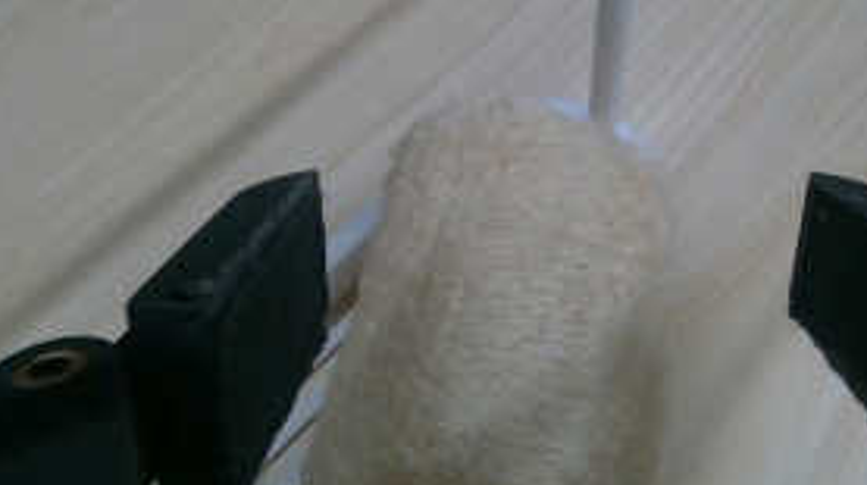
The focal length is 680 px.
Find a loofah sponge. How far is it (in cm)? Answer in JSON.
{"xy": [483, 433], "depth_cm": 10.1}
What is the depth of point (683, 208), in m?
0.191
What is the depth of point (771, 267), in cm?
18.0
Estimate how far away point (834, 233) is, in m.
0.090
